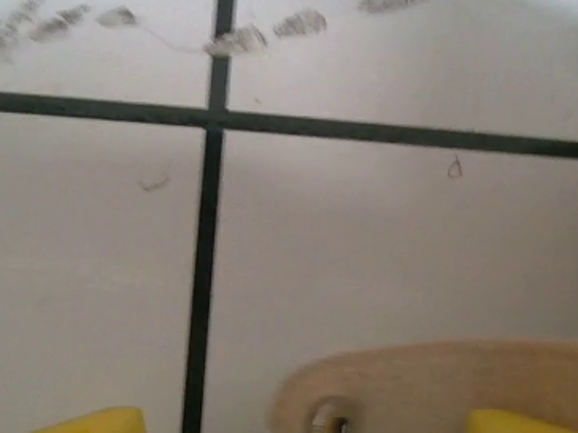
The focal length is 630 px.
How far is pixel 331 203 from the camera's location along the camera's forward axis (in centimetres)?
12.2

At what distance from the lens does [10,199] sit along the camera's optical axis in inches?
4.61

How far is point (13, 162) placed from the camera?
0.118 meters

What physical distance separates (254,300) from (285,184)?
2.3 centimetres

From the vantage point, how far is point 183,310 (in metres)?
0.117

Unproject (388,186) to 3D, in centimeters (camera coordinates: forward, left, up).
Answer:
(12.3, -1.9, 0.6)

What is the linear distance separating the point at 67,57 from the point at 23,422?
0.068 meters

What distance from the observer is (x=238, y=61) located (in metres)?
0.123

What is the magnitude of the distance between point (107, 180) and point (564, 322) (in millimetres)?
93

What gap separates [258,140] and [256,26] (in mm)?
23

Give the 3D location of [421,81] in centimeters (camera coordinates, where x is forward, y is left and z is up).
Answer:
(12.6, -2.7, 2.7)

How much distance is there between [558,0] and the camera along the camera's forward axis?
0.130 meters

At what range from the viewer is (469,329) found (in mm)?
120

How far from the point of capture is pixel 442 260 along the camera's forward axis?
0.122 metres

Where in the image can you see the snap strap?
(539,398)
